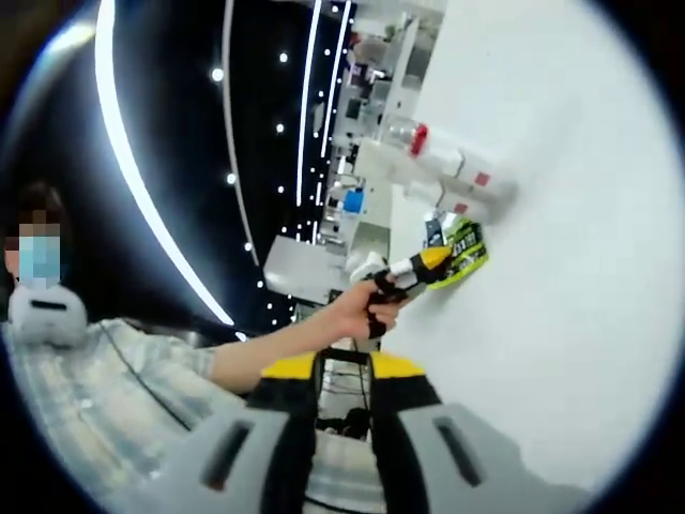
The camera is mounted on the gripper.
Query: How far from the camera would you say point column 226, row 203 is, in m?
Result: 3.14
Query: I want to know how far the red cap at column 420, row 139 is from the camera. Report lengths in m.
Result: 0.21
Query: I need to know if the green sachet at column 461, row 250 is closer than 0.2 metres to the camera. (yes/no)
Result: no
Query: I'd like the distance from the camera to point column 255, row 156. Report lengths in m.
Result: 3.47
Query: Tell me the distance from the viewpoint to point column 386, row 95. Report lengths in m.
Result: 3.15
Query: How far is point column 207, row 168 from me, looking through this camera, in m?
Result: 2.45
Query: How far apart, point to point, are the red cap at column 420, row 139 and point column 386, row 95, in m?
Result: 4.02
